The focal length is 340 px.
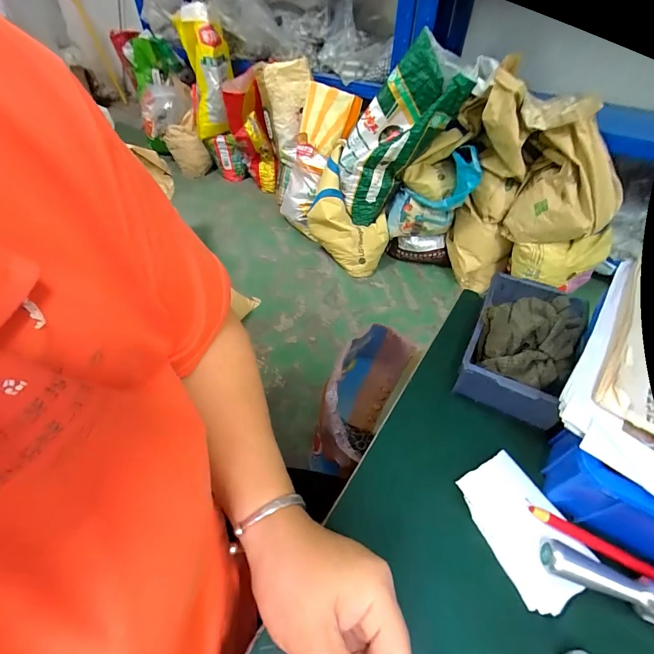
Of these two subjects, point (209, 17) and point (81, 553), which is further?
point (209, 17)

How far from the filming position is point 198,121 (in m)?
2.24

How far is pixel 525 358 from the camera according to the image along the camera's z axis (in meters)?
0.31

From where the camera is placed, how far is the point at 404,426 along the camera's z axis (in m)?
0.33

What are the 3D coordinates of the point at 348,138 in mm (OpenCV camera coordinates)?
(88, -770, 1401)

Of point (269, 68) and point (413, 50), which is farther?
point (269, 68)

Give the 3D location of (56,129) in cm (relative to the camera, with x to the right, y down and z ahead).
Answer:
(-9.8, -7.1, 12.4)

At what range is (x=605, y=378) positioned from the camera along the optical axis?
0.783ft

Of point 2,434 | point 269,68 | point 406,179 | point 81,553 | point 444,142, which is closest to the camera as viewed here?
point 2,434

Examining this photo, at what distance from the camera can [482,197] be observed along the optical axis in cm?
128.8

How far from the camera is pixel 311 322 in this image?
53.21 inches

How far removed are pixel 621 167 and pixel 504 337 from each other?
158.7 centimetres

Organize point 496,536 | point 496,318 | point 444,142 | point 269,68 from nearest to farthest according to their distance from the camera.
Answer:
point 496,536 < point 496,318 < point 444,142 < point 269,68

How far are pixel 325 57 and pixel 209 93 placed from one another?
0.71m

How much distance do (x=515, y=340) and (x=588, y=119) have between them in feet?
3.69

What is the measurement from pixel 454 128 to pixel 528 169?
0.971 feet

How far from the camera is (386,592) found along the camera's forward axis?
0.599ft

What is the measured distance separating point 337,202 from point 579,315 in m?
1.26

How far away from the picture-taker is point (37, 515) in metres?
0.12

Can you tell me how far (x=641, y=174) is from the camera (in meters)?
1.36

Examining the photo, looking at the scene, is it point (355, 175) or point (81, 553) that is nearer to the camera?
point (81, 553)

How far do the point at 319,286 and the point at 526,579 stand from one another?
1.33 m

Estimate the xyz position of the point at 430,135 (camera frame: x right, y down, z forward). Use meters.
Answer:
(0.373, -0.689, 1.236)
